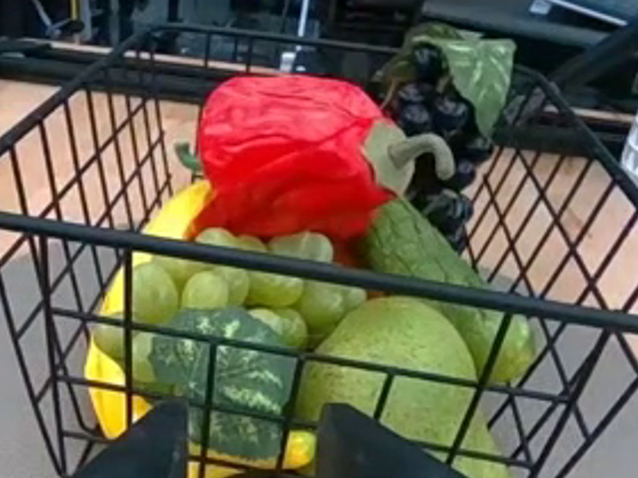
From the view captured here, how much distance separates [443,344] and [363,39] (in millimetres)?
435

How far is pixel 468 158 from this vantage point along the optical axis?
16.20 inches

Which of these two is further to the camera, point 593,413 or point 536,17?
point 536,17

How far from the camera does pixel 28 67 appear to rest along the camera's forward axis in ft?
2.46

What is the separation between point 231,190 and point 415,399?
11.6 cm

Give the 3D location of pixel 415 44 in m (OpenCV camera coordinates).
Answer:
(0.048, -0.101, 0.412)

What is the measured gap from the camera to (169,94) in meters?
0.75

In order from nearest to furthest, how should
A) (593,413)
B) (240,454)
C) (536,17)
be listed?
(240,454)
(593,413)
(536,17)

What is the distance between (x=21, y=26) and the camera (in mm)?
2446

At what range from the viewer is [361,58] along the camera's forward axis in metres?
0.65

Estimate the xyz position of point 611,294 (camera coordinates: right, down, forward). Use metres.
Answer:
(0.177, 0.036, 0.489)

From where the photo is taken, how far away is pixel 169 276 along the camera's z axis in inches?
10.70

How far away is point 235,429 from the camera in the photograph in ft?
0.83

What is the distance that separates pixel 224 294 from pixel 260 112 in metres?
0.09

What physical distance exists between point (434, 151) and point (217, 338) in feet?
0.58

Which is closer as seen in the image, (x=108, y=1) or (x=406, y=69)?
(x=406, y=69)

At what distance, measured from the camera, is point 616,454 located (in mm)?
352

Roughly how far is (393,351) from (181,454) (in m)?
0.19

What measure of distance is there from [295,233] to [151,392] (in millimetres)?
101

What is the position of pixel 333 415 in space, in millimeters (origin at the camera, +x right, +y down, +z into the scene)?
(2, 23, 98)

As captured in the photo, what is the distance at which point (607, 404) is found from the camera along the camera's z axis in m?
0.39

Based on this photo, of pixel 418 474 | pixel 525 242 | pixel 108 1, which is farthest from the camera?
pixel 108 1
